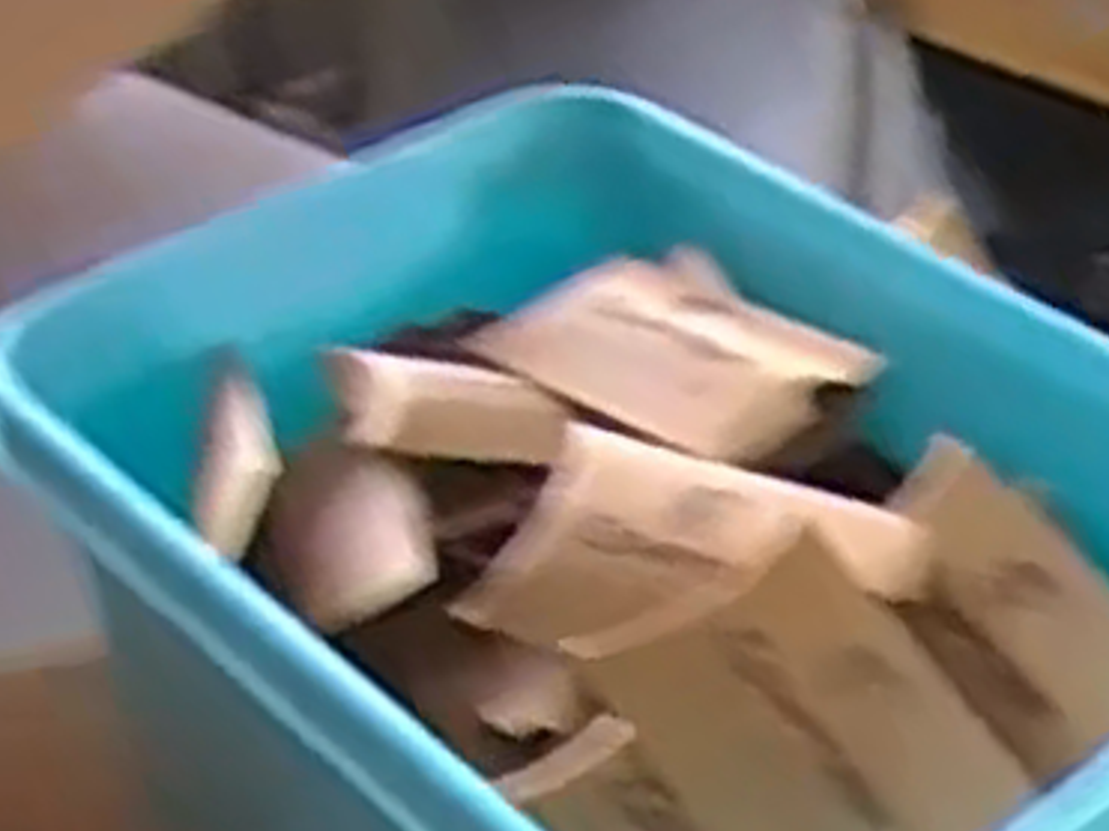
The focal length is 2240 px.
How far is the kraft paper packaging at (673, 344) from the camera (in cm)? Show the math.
Edge pixels: (468, 341), (880, 367)
True size: about 9.8 cm
Size in pixels = sqrt((880 - 468)^2 + (367 - 341)^2) = 413 px
Distance = focal length * true size / size in pixels = 2240 * 9.8 / 413 = 53.2 cm
